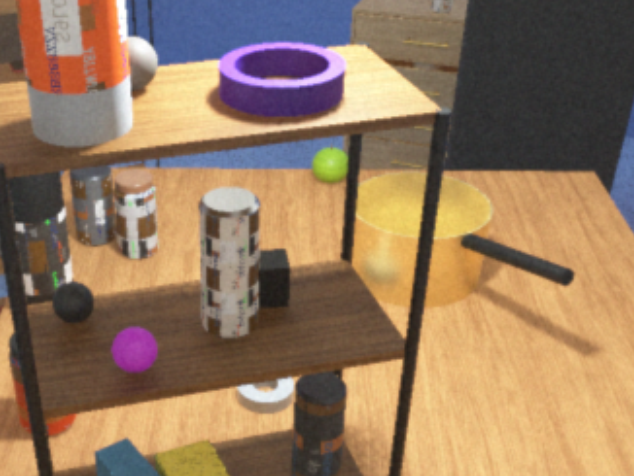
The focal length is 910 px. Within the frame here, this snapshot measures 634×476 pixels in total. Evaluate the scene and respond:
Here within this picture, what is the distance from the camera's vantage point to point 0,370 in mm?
1143

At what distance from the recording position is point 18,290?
0.665m

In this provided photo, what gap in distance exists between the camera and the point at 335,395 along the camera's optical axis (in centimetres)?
91.9

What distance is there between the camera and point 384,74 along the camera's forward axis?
0.787 m

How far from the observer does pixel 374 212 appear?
143.9cm

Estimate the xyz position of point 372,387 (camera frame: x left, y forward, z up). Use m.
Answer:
(-0.068, 1.158, -0.189)

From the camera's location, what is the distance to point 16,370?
991mm

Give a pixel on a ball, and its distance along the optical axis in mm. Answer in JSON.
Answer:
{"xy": [72, 302], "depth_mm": 819}

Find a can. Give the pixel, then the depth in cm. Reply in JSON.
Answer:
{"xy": [317, 432], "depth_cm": 92.9}

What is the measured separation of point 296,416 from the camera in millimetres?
938

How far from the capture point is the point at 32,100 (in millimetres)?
646
